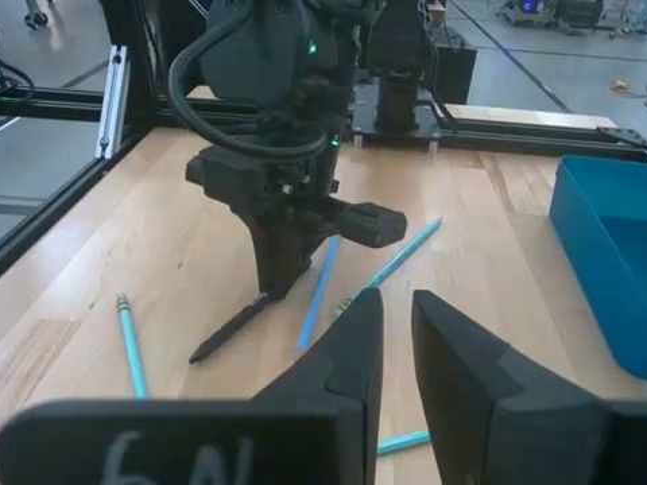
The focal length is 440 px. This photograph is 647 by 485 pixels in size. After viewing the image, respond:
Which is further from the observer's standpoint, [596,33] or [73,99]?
[596,33]

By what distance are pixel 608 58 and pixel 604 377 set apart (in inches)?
203.96

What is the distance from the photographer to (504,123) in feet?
2.151

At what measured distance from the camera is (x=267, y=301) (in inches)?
14.39

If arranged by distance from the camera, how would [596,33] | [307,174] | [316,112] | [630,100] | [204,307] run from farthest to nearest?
[596,33]
[630,100]
[204,307]
[307,174]
[316,112]

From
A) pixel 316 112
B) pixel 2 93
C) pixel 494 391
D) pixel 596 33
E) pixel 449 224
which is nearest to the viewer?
pixel 494 391

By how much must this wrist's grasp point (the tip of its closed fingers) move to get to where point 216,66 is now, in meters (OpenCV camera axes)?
(-0.081, -0.119, 0.146)

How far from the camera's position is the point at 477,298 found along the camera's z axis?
374mm

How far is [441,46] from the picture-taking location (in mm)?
2272

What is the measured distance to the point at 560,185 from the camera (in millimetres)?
446

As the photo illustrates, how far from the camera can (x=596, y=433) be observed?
0.037 metres

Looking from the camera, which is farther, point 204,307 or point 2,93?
point 2,93

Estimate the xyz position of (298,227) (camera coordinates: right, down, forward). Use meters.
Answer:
(-0.018, -0.012, 0.330)

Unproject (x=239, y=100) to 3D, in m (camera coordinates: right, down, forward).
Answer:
(-0.048, -0.082, 0.256)

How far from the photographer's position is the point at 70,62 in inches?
129.09

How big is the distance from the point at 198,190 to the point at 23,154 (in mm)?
2516

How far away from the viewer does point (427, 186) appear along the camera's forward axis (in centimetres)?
53.0

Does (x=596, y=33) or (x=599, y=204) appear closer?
(x=599, y=204)

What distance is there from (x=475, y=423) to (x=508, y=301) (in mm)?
335

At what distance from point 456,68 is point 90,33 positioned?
3254mm

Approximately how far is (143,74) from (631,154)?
2.288ft

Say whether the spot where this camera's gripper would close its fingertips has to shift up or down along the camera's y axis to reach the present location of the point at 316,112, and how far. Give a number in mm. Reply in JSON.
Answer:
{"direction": "up", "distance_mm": 103}

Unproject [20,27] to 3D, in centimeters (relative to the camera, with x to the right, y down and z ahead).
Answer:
(-258.2, -184.5, 392.2)

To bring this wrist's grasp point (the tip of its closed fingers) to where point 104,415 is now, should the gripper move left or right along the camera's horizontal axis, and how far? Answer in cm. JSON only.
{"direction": "left", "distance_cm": 3.7}

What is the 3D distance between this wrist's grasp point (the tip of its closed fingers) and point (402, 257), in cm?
31.2

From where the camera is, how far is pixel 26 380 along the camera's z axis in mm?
308

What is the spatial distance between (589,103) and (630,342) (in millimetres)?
3639
